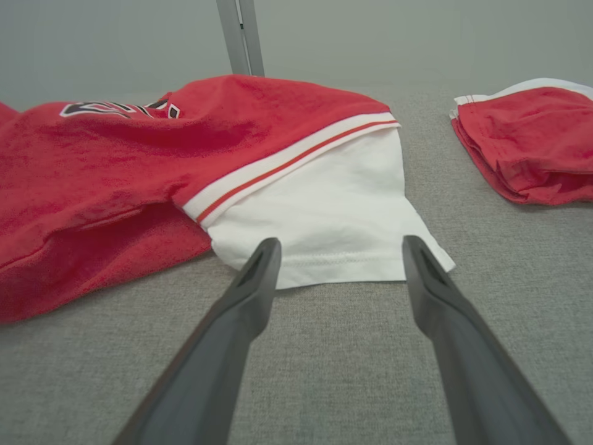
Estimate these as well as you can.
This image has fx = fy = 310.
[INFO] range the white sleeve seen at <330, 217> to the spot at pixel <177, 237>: 92 mm.
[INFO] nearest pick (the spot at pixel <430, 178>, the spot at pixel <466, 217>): The spot at pixel <466, 217>.
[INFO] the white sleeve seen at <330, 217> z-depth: 184 mm.
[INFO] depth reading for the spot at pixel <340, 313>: 166 mm.
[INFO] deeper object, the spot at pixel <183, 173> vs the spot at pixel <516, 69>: The spot at pixel <516, 69>.
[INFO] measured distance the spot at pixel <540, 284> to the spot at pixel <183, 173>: 223 mm.
